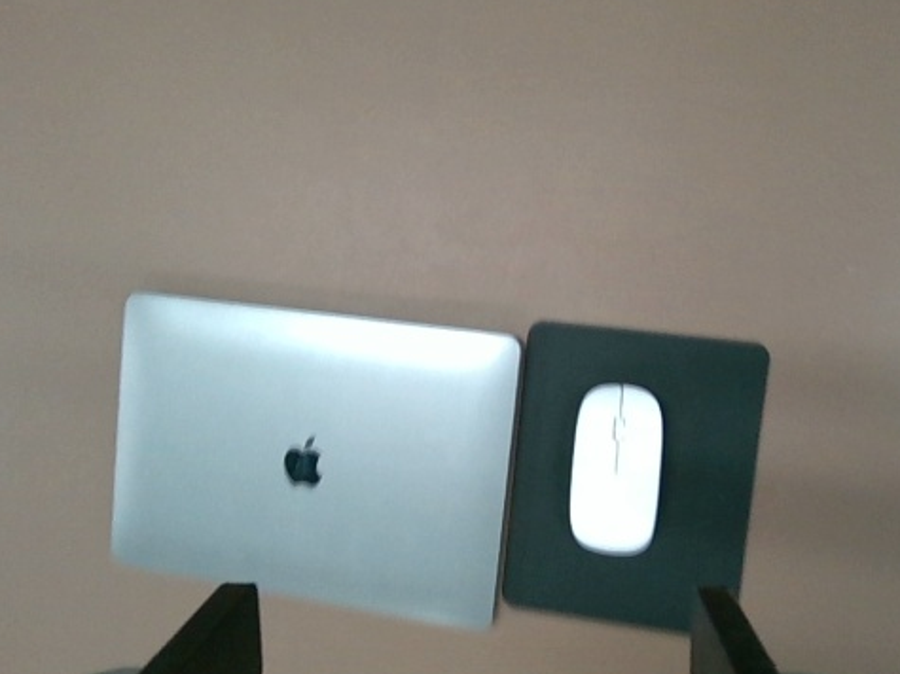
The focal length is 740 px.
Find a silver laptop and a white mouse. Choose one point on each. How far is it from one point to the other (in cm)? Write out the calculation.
Silver laptop: at (319, 457), depth ≈ 53.0 cm
White mouse: at (618, 434), depth ≈ 49.6 cm
Gap in the image plane ≈ 21.3 cm
Depth gap = 53.0 - 49.6 = 3.4 cm
Total distance = √(gap in the image plane² + depth gap²) = √(21.3² + 3.4²) = 21.6 cm
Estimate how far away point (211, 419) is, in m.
0.544
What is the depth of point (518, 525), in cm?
52.1
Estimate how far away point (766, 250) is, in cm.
48.7
